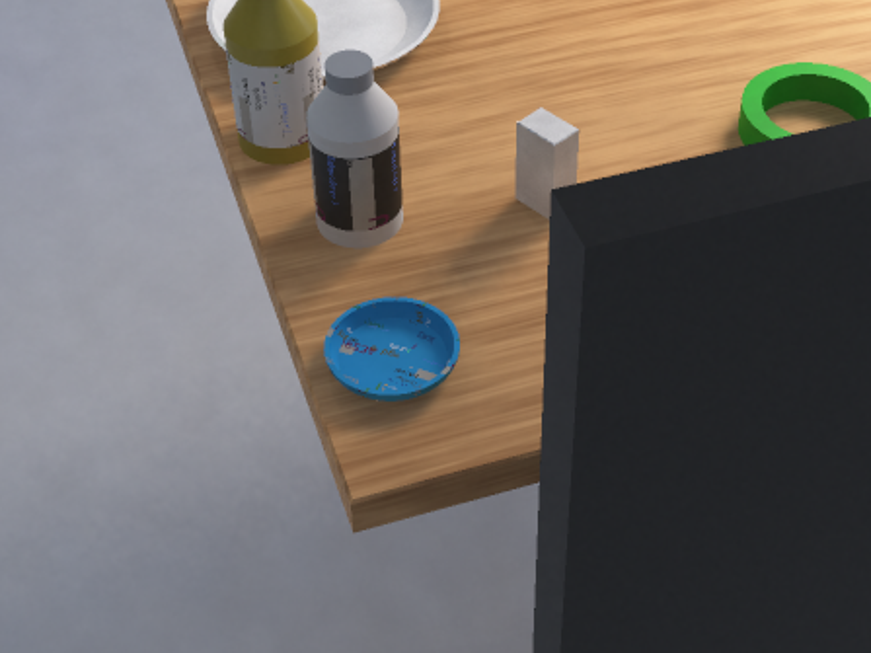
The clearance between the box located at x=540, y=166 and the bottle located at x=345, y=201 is 7.8 cm.
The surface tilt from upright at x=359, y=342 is 89 deg.
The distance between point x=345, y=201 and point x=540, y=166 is 13.1 cm.
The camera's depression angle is 45 deg.
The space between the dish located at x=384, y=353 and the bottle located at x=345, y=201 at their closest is 6.3 cm.
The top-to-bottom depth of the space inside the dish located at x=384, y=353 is 1.1 cm.
